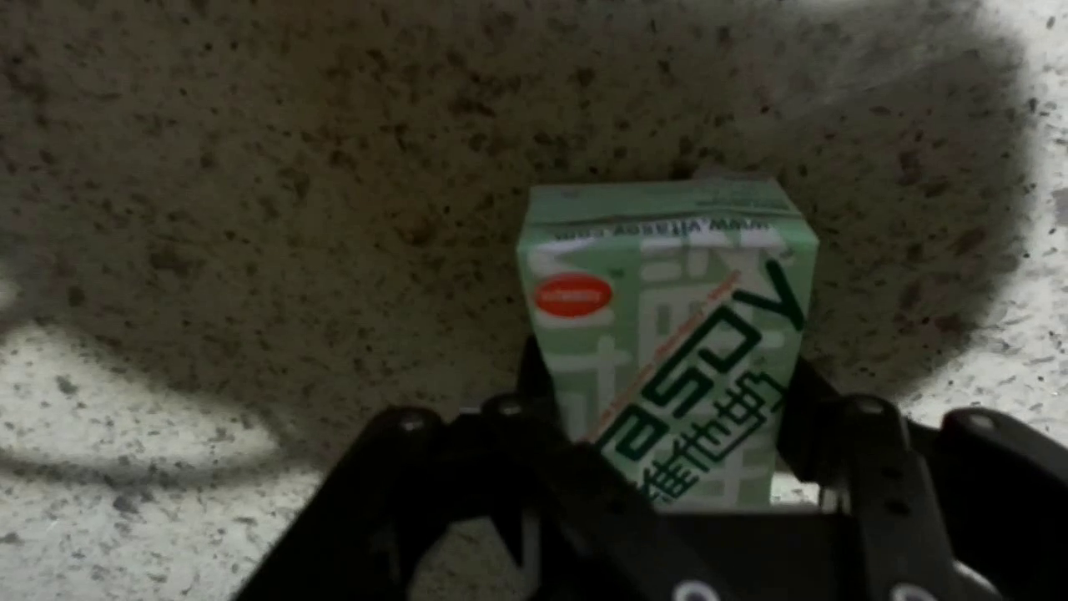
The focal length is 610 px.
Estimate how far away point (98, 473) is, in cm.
23.3
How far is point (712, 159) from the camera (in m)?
0.16
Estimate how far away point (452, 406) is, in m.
0.21
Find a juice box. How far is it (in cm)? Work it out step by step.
Pixel: (665, 264)
Opposite edges: (542, 353), (801, 335)
Apparent size = √((801 - 542)² + (353 - 335)²) = 260 px
True size ≈ 5.8 cm
Depth = focal length · true size / apparent size = 610 · 5.8 / 260 = 13.6 cm
